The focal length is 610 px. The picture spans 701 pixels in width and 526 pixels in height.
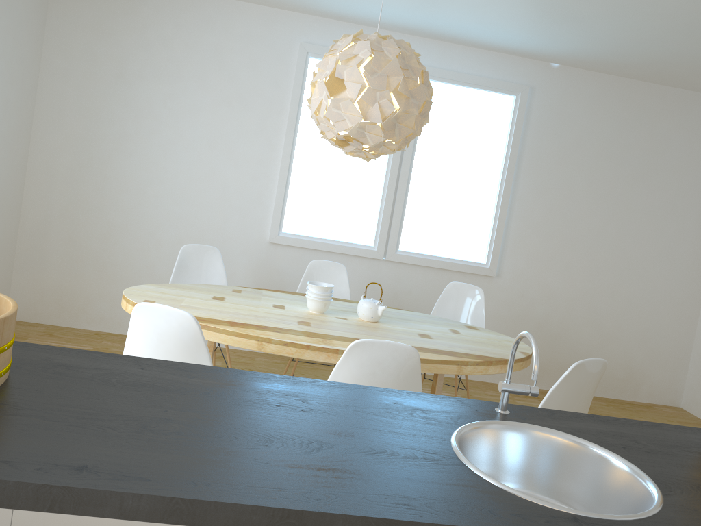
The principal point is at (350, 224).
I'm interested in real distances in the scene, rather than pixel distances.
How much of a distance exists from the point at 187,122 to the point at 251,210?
0.84 m

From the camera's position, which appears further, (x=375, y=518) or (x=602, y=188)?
(x=602, y=188)

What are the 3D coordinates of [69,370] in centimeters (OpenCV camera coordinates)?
(-59, 31, 128)

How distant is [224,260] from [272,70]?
154 centimetres

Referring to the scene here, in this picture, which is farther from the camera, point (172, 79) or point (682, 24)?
point (172, 79)

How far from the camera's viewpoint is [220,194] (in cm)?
476

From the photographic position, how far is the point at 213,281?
4.00 metres

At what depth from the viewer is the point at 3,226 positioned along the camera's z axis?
436cm

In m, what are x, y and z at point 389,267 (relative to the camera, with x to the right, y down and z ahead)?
(0.32, 0.35, 4.95)

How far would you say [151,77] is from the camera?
4.64m

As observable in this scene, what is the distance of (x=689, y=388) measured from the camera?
5.27m

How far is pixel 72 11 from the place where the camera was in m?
4.54

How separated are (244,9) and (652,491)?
14.3 feet

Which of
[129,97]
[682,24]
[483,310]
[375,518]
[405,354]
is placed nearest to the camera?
[375,518]

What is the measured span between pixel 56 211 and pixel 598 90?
14.6ft

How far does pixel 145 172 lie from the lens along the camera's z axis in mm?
4684

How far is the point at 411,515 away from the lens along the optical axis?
93 centimetres

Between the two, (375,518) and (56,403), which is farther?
(56,403)

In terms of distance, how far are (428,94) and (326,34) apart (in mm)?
2012

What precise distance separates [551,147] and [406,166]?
124cm

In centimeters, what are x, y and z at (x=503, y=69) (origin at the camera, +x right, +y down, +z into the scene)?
(124, -126, 493)

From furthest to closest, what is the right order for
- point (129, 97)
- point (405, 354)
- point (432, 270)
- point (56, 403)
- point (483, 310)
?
point (432, 270), point (129, 97), point (483, 310), point (405, 354), point (56, 403)

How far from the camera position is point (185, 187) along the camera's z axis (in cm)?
472
